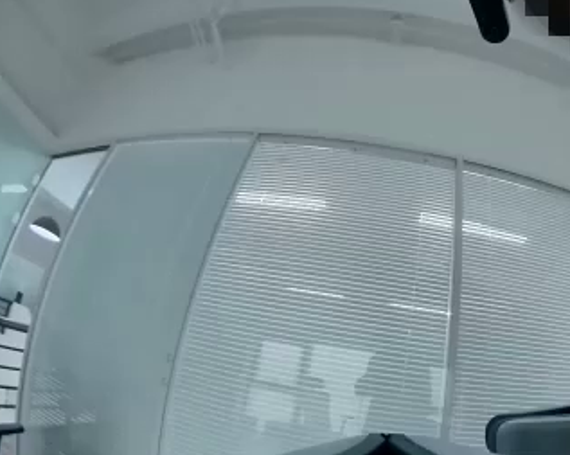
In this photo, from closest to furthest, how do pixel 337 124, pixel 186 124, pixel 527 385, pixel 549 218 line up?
pixel 527 385
pixel 549 218
pixel 337 124
pixel 186 124

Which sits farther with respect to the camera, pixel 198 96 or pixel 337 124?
pixel 198 96

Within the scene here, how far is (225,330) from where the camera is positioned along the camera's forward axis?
3.575ft

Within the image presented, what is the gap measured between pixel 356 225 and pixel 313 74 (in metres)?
1.212

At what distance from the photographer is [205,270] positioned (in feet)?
4.126

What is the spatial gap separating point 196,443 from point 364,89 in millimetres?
2036

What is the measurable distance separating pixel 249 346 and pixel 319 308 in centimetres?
31.8

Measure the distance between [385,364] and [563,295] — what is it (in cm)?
90.8

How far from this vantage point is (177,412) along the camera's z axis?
966 mm

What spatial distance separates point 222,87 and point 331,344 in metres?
1.842

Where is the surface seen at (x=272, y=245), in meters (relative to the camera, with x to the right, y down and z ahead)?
(-0.056, 0.077, 1.236)

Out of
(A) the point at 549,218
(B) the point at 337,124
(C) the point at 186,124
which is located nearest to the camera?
(A) the point at 549,218

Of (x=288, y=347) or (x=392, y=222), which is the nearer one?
(x=288, y=347)

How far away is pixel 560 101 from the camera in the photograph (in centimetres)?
138.2

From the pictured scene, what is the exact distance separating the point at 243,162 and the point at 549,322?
1.693 meters

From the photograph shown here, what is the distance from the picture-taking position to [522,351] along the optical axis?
70.7 centimetres

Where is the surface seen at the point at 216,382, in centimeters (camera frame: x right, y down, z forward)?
(-30.2, 58.3, 98.9)

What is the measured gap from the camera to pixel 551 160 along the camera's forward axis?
3.669ft

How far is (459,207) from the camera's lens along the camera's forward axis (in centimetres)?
110.8

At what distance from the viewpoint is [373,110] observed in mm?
1522

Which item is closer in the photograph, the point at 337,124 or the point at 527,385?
the point at 527,385

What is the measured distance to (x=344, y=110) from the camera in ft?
5.128

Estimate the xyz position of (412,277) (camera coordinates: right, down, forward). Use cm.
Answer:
(50.9, 19.0, 100.0)
